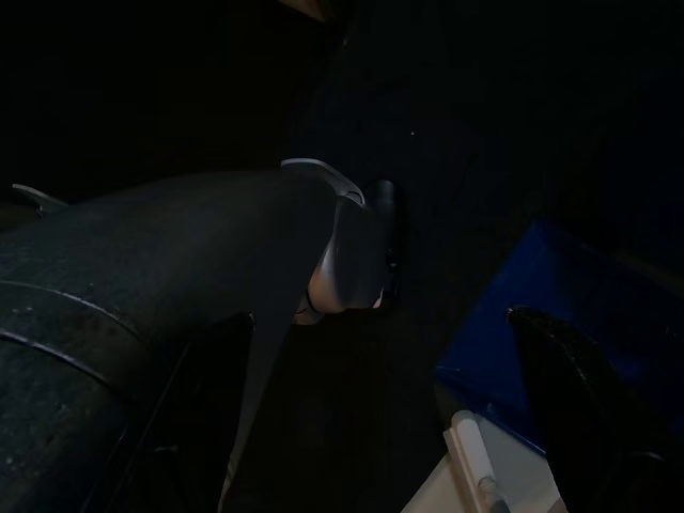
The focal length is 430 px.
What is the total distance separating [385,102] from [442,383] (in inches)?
14.84

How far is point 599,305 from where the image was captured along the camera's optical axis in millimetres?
515

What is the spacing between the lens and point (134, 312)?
0.09 meters

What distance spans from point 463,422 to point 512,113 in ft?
1.24

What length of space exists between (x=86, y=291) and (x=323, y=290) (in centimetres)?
16.3

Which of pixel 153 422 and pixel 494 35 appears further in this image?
pixel 494 35

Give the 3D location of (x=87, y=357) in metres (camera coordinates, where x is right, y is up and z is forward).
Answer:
(-0.048, -0.020, 0.081)

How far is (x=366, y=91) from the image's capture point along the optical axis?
57.0 cm

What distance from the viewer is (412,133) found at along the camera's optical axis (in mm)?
571

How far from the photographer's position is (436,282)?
0.59 metres

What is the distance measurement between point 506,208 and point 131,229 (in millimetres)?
527

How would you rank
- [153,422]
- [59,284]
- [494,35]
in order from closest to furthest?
[153,422] < [59,284] < [494,35]

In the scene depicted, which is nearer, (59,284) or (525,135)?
(59,284)

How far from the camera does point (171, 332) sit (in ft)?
0.32

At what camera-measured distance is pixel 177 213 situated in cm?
12.2

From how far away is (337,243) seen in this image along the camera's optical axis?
0.25m

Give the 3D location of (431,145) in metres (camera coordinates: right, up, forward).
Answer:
(0.117, 0.140, 0.570)

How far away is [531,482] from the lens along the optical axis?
512 mm

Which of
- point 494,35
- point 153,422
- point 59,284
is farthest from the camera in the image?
point 494,35

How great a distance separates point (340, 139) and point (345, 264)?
1.165 feet

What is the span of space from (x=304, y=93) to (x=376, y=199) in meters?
0.17

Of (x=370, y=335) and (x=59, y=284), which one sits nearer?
(x=59, y=284)

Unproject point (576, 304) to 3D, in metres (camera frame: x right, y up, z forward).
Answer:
(0.286, -0.063, 0.526)
